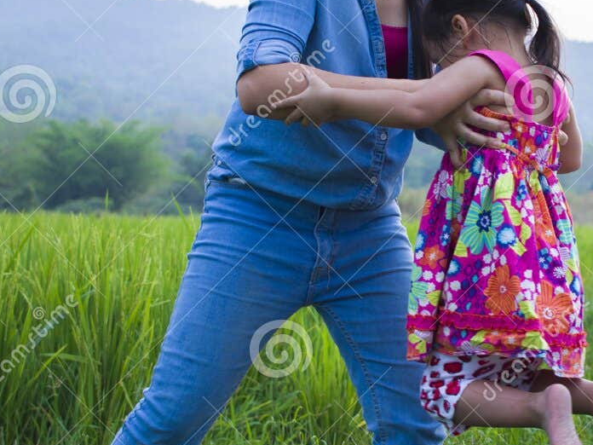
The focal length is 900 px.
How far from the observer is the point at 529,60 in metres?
2.01

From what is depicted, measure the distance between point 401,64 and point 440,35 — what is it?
0.19 meters

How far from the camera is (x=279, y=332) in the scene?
3871 mm

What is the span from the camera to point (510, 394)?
178cm

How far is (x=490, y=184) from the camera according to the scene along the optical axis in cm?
191

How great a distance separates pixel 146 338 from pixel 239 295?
1.58m

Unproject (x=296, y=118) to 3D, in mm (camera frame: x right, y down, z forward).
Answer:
(3, -201, 1772)

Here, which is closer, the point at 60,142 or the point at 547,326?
the point at 547,326

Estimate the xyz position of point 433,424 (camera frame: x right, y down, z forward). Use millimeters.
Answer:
(321, 476, 2096)

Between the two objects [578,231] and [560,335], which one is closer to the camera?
[560,335]

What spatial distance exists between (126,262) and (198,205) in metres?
1.92

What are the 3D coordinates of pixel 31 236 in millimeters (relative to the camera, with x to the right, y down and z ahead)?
(-1224, 67, 4421)

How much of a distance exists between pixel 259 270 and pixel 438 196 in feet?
1.43

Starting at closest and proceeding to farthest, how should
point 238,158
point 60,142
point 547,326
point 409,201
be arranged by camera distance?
point 547,326 < point 238,158 < point 409,201 < point 60,142

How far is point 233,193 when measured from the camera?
2.15 meters

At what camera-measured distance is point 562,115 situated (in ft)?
6.56

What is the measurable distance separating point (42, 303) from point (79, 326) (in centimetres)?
30

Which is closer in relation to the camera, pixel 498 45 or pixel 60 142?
pixel 498 45

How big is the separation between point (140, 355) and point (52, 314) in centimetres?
39

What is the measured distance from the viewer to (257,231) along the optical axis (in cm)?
208

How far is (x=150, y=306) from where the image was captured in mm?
3597

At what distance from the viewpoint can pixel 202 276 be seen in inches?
82.2

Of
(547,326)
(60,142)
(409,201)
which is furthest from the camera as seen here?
(60,142)
